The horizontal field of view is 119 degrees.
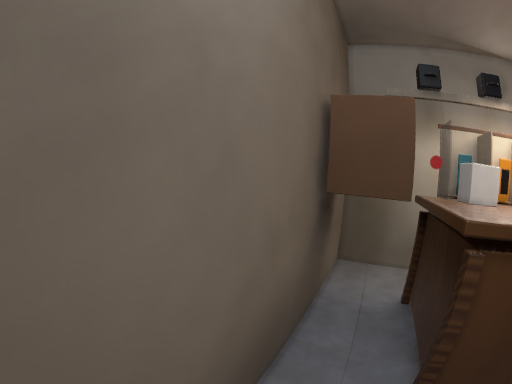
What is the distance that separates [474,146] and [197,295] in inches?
72.18

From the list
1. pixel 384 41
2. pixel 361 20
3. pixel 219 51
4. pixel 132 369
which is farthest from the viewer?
pixel 384 41

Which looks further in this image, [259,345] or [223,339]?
[259,345]

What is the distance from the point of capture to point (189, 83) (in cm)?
36.1

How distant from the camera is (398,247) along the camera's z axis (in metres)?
2.015

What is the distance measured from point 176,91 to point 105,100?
12.3cm

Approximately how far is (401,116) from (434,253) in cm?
71.2

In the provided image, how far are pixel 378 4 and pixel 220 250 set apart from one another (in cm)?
202.1

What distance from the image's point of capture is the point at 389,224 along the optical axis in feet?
6.731

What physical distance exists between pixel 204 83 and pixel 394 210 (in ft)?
7.083

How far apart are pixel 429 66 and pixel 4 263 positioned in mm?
2019

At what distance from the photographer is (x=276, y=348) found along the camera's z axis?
934mm

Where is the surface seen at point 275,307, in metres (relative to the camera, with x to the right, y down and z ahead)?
(0.072, 0.426, 0.840)

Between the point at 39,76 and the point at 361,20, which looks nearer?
the point at 39,76

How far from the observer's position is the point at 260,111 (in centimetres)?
58.4

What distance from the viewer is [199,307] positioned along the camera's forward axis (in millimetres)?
441

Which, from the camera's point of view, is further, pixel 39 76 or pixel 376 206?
pixel 376 206

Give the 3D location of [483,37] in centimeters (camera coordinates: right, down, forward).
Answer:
(197.7, -134.2, 116.9)

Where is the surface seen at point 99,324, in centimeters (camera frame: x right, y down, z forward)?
(-20.6, 17.4, 24.6)

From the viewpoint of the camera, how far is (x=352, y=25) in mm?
1711

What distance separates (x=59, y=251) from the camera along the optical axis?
20.4 cm

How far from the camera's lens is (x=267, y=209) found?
2.227 feet

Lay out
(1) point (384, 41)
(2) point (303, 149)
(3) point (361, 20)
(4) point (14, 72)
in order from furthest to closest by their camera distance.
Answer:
1. (1) point (384, 41)
2. (3) point (361, 20)
3. (2) point (303, 149)
4. (4) point (14, 72)
